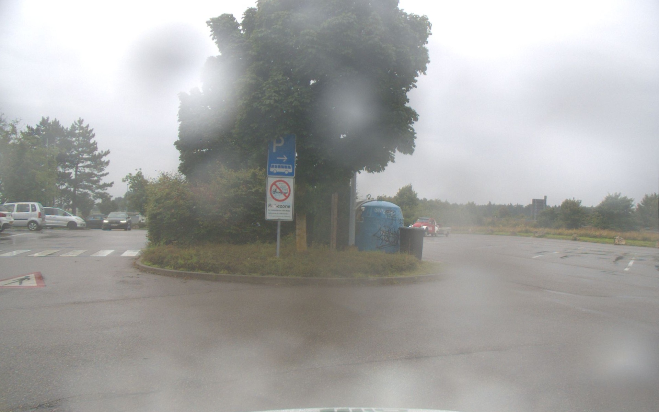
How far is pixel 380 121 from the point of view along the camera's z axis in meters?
11.3

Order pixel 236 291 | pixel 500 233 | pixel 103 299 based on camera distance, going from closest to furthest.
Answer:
pixel 103 299, pixel 236 291, pixel 500 233

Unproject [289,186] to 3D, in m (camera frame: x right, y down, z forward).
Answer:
(-0.98, -0.33, 11.95)

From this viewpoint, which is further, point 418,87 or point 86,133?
point 86,133

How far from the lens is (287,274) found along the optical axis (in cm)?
1156

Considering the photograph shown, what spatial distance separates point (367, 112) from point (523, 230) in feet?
192

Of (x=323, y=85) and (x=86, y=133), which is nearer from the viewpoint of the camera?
(x=323, y=85)

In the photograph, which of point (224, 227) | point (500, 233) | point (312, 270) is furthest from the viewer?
point (500, 233)

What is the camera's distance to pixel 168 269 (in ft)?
38.1

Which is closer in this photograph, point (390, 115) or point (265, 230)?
point (390, 115)

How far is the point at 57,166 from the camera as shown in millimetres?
57134

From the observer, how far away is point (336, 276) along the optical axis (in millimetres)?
10958

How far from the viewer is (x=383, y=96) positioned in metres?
11.7

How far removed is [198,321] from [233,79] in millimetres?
7010

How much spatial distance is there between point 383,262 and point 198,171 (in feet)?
39.6

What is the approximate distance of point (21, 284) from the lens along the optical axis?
10.0 metres

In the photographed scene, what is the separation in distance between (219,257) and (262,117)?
3.02 m

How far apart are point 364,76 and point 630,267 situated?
40.9 feet

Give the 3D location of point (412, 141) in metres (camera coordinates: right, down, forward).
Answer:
(1.70, -1.28, 12.22)

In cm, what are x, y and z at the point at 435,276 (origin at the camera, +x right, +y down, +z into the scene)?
(218, 153, 1201)

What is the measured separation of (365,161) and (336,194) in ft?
12.1

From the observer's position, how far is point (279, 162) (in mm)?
11936

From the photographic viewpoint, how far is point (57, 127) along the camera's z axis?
213 ft
